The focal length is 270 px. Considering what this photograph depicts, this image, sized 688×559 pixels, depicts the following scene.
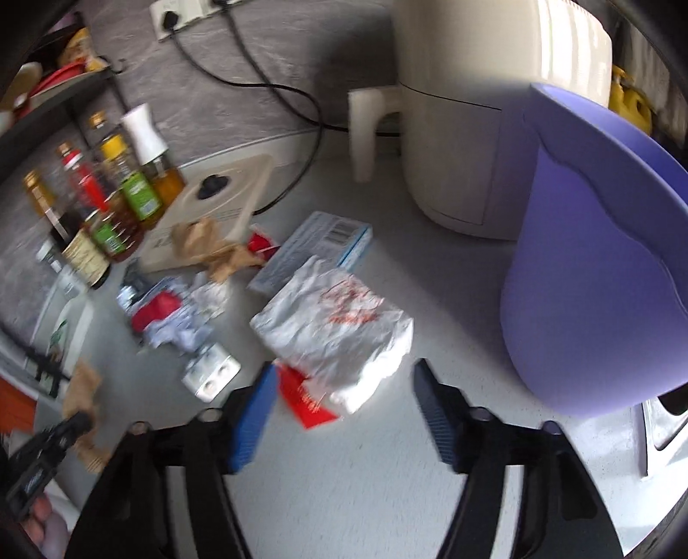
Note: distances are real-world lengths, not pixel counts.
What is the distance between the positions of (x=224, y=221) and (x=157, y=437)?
264 millimetres

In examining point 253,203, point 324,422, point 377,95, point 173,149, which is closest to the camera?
point 324,422

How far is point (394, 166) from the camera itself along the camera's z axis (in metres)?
0.335

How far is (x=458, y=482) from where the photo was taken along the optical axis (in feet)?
0.406

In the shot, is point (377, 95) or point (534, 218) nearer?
point (534, 218)

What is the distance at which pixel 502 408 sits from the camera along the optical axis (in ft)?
0.476

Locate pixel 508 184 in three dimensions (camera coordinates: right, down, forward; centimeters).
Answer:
(13.4, -9.0, 17.3)

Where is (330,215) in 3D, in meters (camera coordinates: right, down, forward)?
(-0.013, -0.078, 0.254)

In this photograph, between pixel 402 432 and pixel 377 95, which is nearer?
pixel 402 432

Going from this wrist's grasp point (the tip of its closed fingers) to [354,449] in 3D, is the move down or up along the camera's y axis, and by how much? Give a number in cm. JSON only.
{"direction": "down", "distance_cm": 6.3}

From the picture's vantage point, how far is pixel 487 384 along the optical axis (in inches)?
6.20

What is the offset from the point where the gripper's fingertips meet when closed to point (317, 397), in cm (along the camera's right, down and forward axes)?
(-1.7, 2.6, 2.3)

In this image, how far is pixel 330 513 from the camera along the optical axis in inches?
4.92

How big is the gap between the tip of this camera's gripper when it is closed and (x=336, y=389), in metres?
0.033

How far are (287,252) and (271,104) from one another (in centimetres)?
27.4

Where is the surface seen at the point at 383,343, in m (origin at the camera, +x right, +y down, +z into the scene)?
(0.026, 0.032, 0.169)

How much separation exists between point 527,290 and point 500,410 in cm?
8.3

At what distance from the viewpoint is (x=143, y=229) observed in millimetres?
357

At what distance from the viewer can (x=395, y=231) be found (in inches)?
10.10

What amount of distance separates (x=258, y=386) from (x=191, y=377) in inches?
4.68

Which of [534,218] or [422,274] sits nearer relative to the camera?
[534,218]

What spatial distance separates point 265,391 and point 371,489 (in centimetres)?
10.2

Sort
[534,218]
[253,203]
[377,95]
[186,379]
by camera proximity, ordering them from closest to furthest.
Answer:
1. [534,218]
2. [186,379]
3. [377,95]
4. [253,203]

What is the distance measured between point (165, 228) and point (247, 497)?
0.344 metres

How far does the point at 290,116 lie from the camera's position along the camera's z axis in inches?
13.37

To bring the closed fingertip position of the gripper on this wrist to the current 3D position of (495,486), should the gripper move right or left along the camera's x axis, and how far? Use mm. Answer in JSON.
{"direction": "right", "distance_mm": 35}

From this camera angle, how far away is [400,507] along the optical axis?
0.398 ft
